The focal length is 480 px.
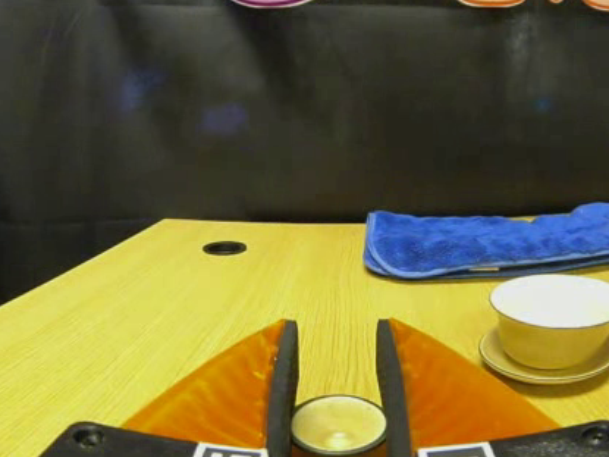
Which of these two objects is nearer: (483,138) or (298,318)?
(298,318)

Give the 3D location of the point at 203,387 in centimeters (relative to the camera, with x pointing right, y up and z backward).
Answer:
(-2.8, -5.0, -12.1)

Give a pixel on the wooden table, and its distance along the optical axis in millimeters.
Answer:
[104, 347], 307 millimeters

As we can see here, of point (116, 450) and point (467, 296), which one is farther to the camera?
point (467, 296)

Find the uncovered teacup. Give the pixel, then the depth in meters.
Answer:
(558,319), 0.235 meters

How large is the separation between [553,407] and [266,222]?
1.701ft

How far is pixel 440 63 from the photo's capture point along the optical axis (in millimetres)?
562

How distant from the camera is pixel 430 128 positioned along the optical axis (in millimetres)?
598

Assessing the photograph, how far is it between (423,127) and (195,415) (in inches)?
22.23

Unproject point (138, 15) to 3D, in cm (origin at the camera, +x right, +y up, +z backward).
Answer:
(-25.2, 33.8, -59.0)

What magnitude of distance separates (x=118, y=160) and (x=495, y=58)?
0.569 meters

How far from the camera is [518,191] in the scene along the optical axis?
0.615 m

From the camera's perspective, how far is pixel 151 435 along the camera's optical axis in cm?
8.9

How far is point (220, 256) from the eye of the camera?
0.540 metres

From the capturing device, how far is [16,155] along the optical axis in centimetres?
59.6

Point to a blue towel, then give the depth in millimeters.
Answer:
[518, 240], 424 millimeters

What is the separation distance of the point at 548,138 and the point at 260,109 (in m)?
0.406

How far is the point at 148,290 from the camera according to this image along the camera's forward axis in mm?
428

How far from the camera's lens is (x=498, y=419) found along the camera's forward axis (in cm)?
9.9

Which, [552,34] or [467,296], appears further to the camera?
[552,34]
